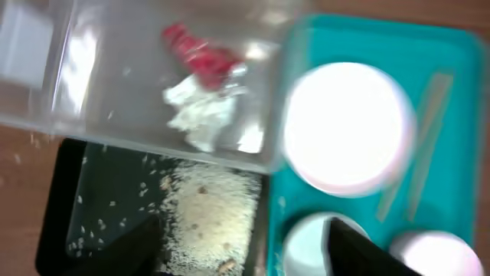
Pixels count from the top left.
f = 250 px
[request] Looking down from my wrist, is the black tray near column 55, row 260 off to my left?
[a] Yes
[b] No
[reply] [a]
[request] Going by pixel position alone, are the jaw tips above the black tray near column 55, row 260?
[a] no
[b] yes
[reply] [b]
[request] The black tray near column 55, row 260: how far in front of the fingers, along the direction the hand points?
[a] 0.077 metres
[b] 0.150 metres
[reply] [b]
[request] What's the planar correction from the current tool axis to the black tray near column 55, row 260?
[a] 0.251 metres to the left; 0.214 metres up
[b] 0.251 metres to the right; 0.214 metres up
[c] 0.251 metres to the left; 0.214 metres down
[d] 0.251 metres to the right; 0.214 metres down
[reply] [c]
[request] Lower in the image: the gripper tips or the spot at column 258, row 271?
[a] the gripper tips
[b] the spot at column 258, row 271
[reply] [b]
